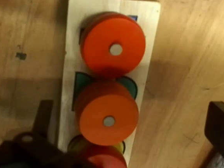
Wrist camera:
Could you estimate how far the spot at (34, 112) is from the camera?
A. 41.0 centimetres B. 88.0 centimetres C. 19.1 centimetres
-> C
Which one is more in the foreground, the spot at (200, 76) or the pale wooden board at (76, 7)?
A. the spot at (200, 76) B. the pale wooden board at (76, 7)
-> B
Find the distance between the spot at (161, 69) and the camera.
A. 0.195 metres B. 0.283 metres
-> A
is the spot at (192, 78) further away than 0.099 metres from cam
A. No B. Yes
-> B
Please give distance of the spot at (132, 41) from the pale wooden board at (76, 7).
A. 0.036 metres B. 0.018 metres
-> A
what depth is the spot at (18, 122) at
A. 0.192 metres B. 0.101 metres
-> A
